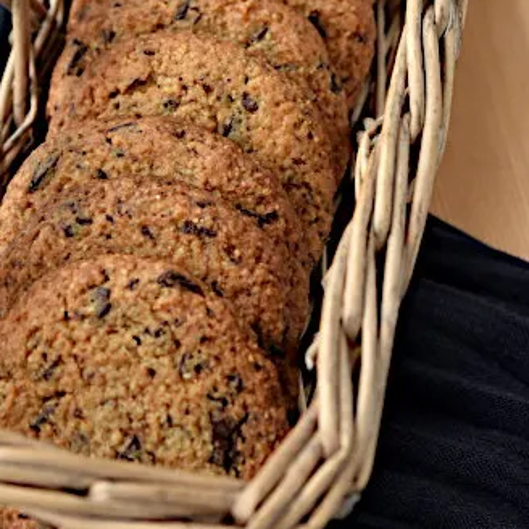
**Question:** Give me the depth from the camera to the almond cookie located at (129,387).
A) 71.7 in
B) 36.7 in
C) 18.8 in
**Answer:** C

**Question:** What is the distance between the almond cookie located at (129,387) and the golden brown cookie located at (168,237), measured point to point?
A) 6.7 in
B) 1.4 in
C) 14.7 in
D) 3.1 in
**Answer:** B

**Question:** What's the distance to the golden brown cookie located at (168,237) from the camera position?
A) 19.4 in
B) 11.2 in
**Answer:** A

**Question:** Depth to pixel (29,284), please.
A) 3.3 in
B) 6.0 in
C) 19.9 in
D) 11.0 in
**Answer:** C

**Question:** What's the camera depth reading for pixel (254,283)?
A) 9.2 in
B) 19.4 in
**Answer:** B

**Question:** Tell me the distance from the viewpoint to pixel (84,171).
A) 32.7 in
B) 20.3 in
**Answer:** B

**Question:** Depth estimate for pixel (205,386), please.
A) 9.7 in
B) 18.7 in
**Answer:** B

